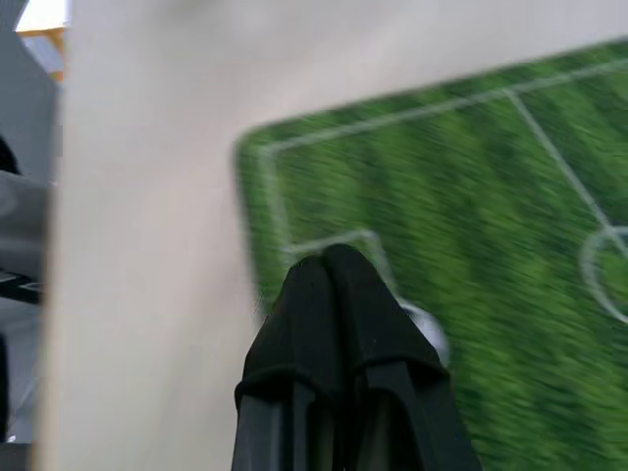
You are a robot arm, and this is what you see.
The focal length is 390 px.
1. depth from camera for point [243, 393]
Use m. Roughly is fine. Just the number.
0.06
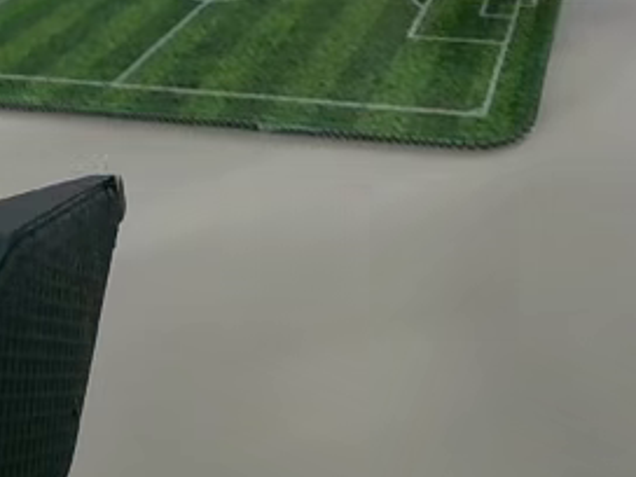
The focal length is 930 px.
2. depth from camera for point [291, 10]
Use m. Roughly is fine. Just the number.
0.31
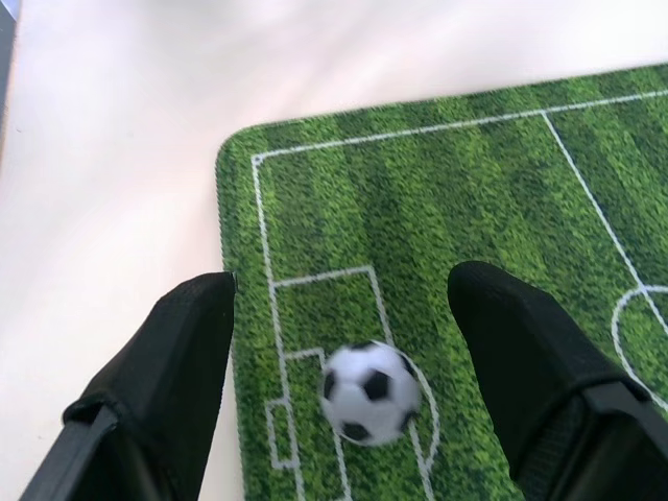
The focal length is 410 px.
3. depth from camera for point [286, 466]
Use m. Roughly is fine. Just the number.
0.11
